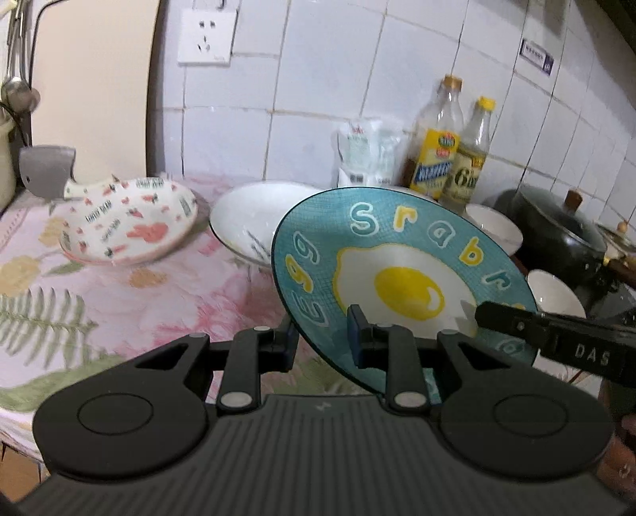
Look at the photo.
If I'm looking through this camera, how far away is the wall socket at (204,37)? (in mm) The wall socket at (204,37) has a depth from the camera of 348 mm.
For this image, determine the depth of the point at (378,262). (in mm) Seen from the camera, the point at (378,262) lies at a depth of 220 mm.
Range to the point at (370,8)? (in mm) The image puts the point at (370,8) at a depth of 360 mm.
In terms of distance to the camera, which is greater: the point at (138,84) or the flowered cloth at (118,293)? When the point at (138,84) and the flowered cloth at (118,293) are compared by camera distance, the farther is the point at (138,84).
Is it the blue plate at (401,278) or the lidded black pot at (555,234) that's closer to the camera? In the depth comparison of the blue plate at (401,278) and the lidded black pot at (555,234), the closer one is the blue plate.
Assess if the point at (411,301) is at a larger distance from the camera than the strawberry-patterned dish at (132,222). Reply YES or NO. NO.
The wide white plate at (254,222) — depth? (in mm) From the lens, the wide white plate at (254,222) is about 392 mm away.
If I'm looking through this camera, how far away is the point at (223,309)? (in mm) The camera depth at the point at (223,309) is 285 mm.
